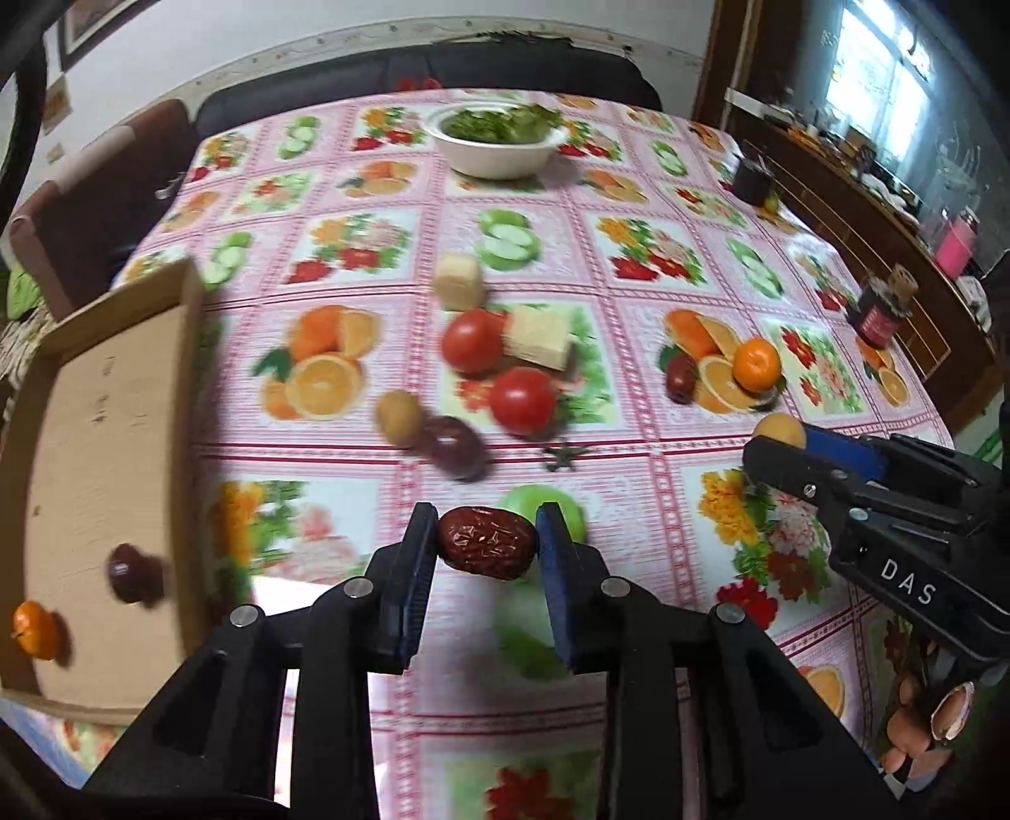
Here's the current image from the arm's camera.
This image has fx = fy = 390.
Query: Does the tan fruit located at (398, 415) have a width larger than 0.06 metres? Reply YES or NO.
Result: NO
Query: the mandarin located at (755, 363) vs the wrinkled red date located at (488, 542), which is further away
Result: My answer is the mandarin.
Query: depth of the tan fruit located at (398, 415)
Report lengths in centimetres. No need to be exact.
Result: It's about 17 centimetres away.
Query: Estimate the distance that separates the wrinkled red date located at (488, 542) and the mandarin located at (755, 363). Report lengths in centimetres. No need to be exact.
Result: About 19 centimetres, straight-line.
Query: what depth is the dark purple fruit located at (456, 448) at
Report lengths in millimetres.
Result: Approximately 162 millimetres.
